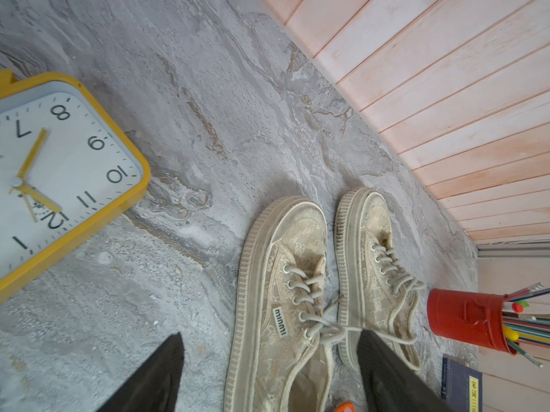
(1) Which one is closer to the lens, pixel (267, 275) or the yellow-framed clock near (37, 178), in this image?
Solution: I'd say the yellow-framed clock near (37, 178).
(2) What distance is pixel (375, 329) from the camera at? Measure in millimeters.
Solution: Estimated at 288 mm.
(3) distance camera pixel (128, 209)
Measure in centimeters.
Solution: 21.0 cm, roughly.
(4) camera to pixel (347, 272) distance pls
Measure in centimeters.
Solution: 33.0 cm.
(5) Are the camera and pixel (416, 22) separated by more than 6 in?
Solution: Yep
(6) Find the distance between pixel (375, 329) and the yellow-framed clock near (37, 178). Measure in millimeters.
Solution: The distance is about 358 mm.
